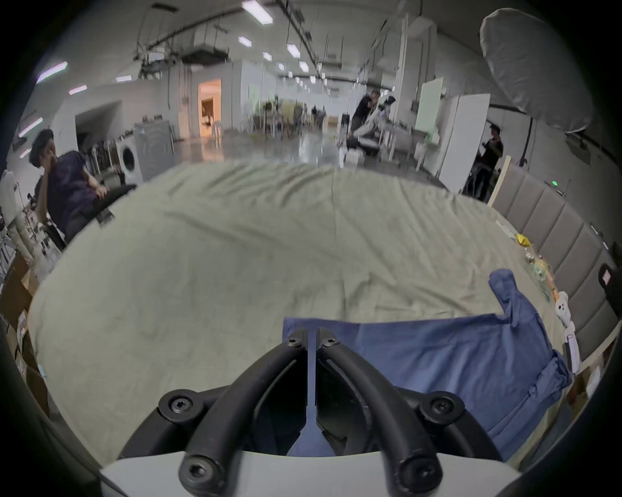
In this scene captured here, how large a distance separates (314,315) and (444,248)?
0.39 metres

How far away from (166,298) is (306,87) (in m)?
7.28

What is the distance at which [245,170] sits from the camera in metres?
0.69

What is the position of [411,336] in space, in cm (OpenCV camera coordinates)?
(14.3, 12.4, 22.0)

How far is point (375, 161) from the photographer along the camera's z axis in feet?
10.57

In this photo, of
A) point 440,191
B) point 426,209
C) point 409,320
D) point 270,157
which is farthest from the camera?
point 270,157

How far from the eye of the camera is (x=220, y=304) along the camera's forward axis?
236mm

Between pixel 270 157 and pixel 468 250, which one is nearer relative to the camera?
pixel 468 250

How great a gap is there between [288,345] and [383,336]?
0.619 feet

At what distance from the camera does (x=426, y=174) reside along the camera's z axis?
3.09m

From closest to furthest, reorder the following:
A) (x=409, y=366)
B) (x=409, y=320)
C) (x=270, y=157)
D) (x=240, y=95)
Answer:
1. (x=409, y=366)
2. (x=409, y=320)
3. (x=270, y=157)
4. (x=240, y=95)

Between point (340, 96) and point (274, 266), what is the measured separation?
23.498 feet

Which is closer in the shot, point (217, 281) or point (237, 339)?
point (237, 339)

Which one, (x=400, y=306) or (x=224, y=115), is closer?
(x=400, y=306)

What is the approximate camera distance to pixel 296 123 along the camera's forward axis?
5020mm

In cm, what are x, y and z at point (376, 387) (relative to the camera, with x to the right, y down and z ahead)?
(2.4, 5.1, 5.2)

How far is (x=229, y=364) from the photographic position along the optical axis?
0.18 metres

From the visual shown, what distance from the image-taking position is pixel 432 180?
113.43 inches

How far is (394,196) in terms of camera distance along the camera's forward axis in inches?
23.94

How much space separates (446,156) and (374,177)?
3050 millimetres

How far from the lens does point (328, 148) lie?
3.83 m

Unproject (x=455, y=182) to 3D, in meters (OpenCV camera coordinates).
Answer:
(2.260, -1.047, 2.183)

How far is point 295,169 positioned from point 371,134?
3.69 metres
